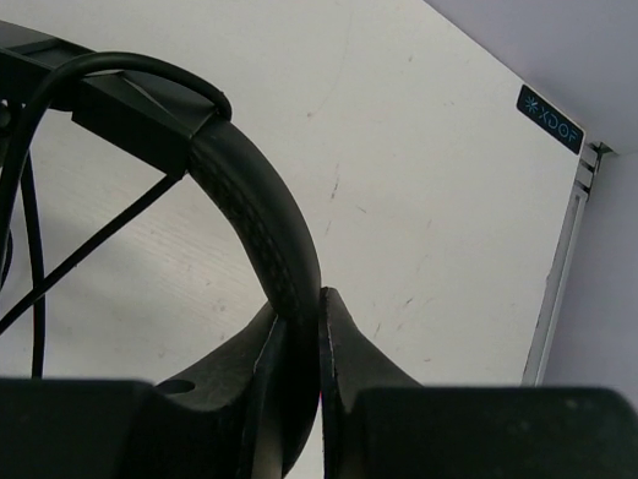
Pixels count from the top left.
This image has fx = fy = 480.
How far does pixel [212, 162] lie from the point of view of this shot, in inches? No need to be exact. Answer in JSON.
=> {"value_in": 4}
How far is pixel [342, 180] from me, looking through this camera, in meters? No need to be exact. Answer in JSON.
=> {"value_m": 0.44}
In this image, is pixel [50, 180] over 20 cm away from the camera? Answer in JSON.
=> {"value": true}
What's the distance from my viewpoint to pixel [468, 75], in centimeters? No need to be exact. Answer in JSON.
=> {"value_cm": 51}
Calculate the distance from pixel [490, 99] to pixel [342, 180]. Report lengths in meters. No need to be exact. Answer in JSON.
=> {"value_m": 0.21}
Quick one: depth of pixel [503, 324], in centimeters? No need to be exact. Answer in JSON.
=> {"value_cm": 50}
